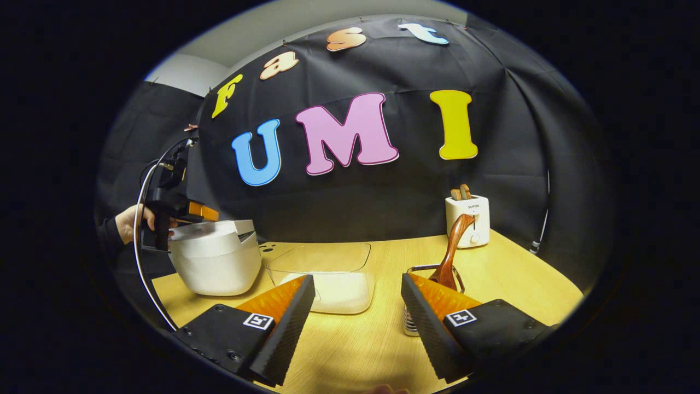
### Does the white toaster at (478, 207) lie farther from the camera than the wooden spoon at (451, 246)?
Yes.

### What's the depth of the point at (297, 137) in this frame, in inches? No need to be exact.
About 25in.

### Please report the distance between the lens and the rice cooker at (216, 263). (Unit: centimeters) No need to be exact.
About 29cm.

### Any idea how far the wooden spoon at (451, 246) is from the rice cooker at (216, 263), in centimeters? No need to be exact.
About 46cm.

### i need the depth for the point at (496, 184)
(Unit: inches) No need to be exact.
About 20in.

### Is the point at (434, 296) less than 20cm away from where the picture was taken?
Yes.

